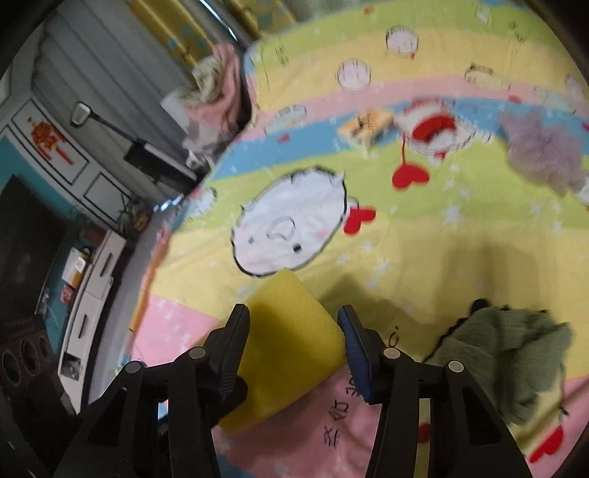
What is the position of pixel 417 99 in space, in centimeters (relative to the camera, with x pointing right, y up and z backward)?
(19.2, 23.5, -25.0)

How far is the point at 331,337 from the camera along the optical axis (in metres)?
0.103

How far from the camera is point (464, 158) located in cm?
16.7

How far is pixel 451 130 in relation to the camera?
189 mm

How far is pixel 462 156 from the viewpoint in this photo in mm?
168

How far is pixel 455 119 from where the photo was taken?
194 millimetres

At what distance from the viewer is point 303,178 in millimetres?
274

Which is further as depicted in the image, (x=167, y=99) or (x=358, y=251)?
(x=167, y=99)

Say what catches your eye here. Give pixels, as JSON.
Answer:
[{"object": "white cabinet", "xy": [92, 279]}, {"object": "fluffy grey toy", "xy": [541, 151]}, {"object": "green knitted cloth", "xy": [515, 357]}]

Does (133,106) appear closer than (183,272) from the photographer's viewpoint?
No

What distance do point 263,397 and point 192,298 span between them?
0.189 meters

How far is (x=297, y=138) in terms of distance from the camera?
34.7cm

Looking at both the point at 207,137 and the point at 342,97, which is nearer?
the point at 342,97

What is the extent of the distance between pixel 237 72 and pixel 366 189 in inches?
20.51

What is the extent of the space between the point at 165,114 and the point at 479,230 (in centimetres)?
148.1

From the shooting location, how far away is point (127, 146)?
50.03 inches

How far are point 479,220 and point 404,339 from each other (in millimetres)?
112

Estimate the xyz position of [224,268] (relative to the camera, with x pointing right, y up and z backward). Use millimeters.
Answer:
(-79, -19, -256)
